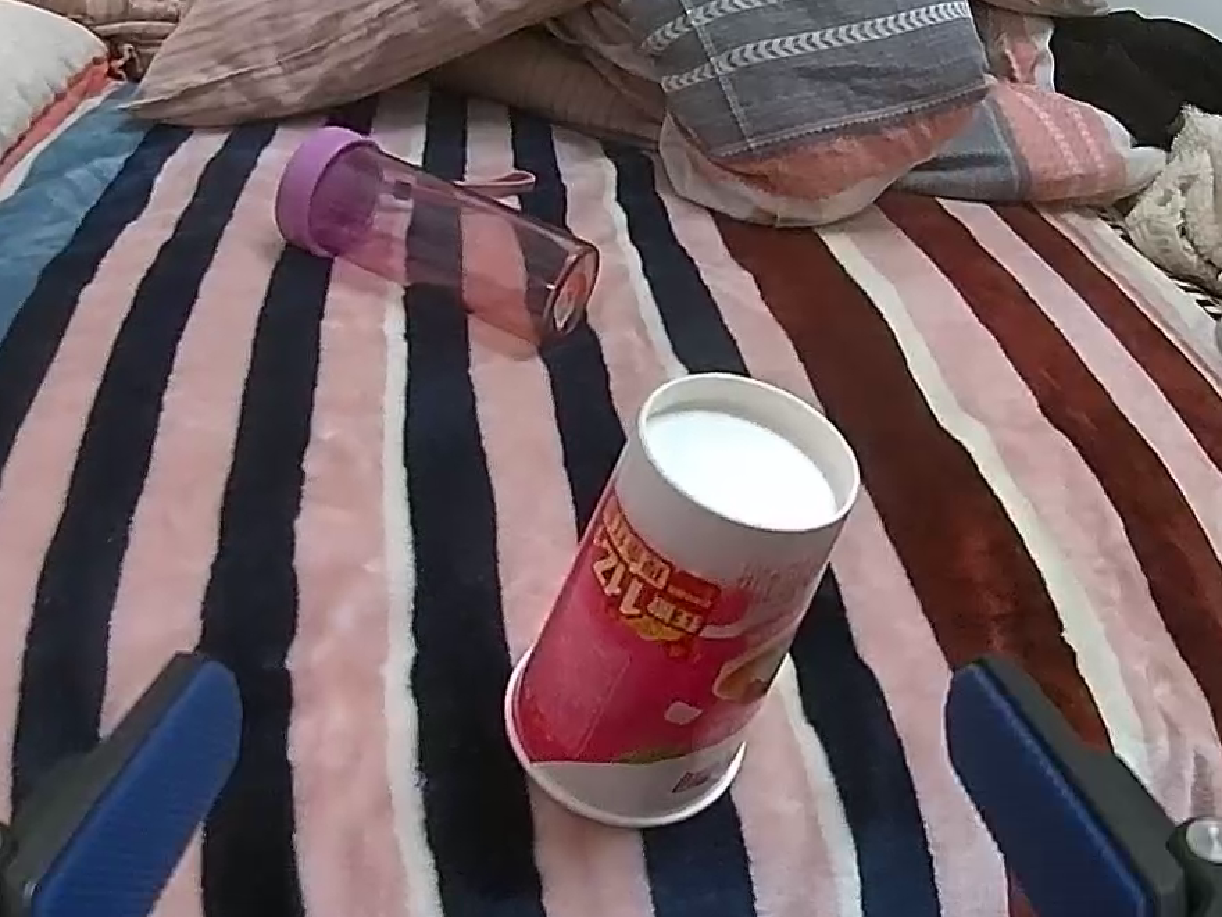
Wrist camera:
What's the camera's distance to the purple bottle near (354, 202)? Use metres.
The z-distance from the camera to the purple bottle near (354, 202) is 0.424 metres.
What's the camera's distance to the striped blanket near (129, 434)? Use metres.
The z-distance from the camera to the striped blanket near (129, 434) is 0.316 metres.
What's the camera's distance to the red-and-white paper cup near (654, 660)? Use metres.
The z-distance from the camera to the red-and-white paper cup near (654, 660) is 0.205 metres.
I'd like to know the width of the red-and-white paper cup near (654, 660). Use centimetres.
The red-and-white paper cup near (654, 660) is approximately 6.0 centimetres in width.
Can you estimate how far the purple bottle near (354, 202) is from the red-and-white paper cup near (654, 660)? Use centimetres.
A straight line from the red-and-white paper cup near (654, 660) to the purple bottle near (354, 202) would be 31.1 centimetres long.
